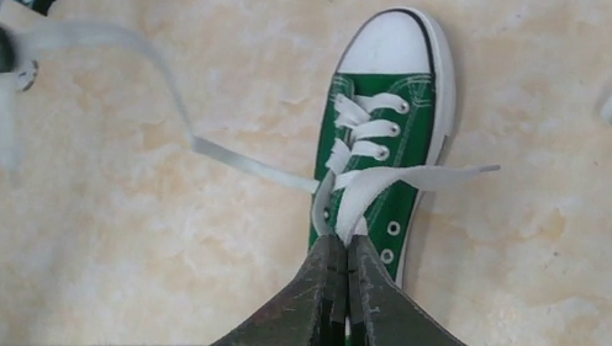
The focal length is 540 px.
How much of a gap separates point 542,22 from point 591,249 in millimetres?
155

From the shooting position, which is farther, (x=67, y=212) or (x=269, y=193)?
(x=67, y=212)

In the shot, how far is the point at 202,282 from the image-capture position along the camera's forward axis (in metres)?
0.438

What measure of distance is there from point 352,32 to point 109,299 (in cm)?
31.1

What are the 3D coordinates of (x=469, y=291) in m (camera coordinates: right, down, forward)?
(0.105, 0.076, 0.332)

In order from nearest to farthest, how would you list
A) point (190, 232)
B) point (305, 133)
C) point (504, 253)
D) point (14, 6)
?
point (504, 253) < point (305, 133) < point (190, 232) < point (14, 6)

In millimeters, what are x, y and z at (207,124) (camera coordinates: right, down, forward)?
(-83, -42, 474)

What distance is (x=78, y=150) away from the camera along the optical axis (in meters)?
0.551

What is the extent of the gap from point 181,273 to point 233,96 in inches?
6.09

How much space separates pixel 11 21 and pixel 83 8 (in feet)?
0.401

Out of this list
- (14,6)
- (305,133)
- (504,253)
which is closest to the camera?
(504,253)

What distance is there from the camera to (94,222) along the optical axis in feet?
1.692

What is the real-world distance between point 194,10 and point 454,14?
0.255 m

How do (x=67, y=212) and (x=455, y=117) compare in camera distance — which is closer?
(x=455, y=117)

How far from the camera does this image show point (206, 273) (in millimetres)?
438

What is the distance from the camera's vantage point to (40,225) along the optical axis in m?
0.552

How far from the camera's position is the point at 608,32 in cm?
32.3

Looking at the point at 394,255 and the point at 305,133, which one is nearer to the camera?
the point at 394,255

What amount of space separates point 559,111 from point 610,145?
38 millimetres

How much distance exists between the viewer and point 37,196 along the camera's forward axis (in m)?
0.566

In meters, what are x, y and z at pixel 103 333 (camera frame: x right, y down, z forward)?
(-0.174, 0.139, 0.480)

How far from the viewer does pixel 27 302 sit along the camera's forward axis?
0.536 m

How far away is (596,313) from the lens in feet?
0.960
